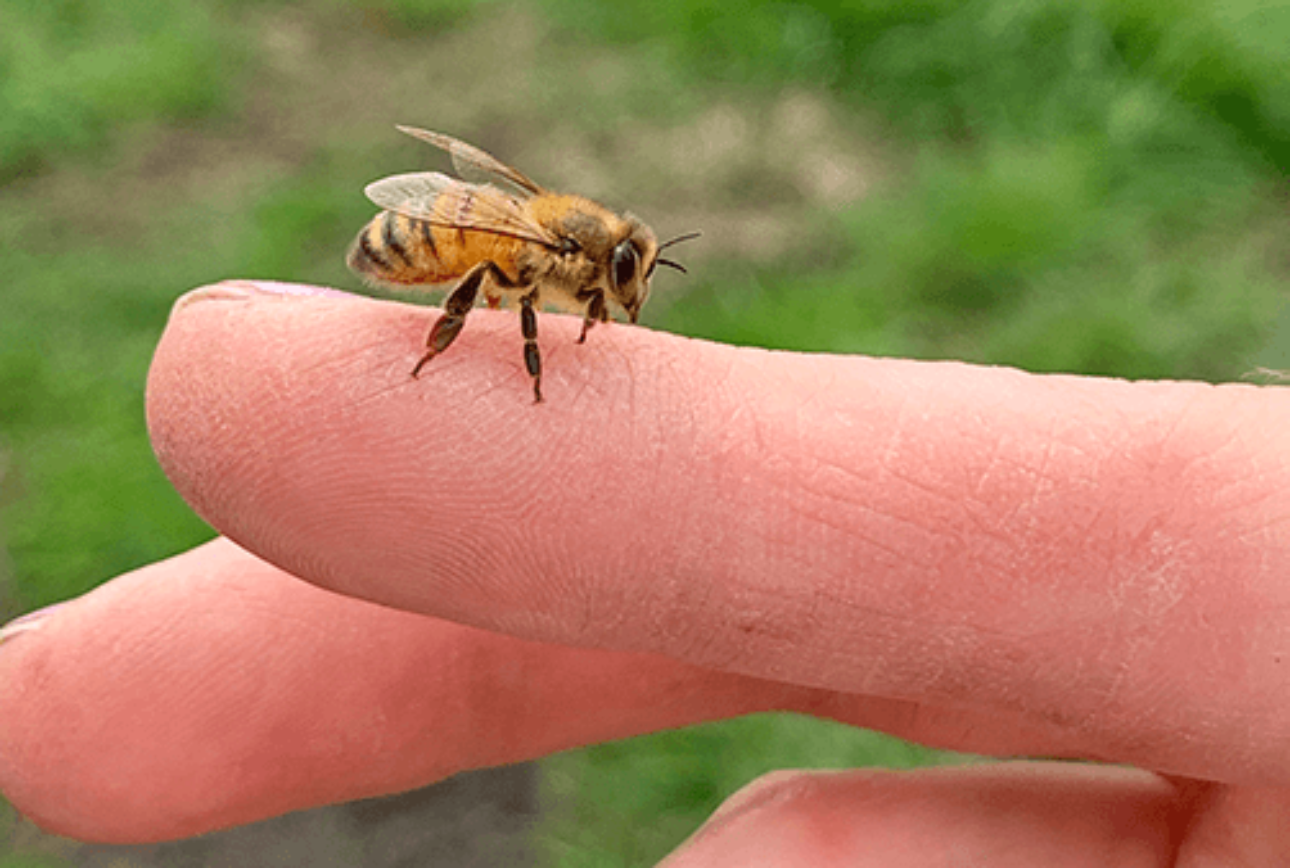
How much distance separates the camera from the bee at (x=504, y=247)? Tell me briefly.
Its depth is about 8.4 cm.

